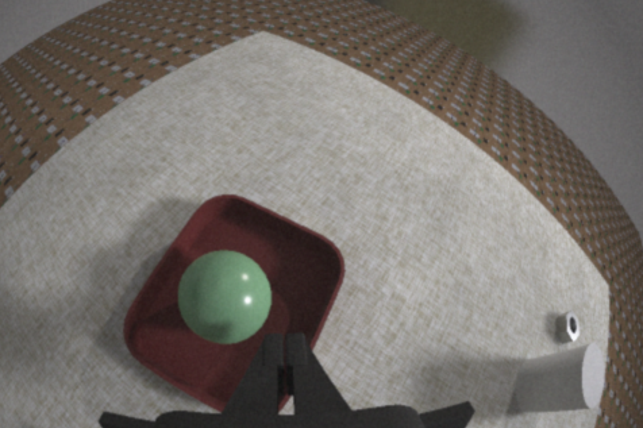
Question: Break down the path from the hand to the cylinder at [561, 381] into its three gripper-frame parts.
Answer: 21.5 cm right, 6.0 cm down, 1.8 cm back

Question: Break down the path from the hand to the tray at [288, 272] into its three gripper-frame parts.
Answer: 0.4 cm right, 0.4 cm up, 8.0 cm forward

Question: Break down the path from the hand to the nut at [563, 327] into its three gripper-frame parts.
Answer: 30.4 cm right, 6.4 cm down, 4.8 cm forward

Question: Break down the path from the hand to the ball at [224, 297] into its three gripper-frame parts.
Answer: 2.8 cm left, 1.8 cm up, 1.6 cm forward

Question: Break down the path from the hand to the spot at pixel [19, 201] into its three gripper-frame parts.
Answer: 26.3 cm left, 6.3 cm up, 10.0 cm forward

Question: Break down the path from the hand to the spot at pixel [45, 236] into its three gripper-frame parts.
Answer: 20.5 cm left, 3.2 cm up, 7.9 cm forward

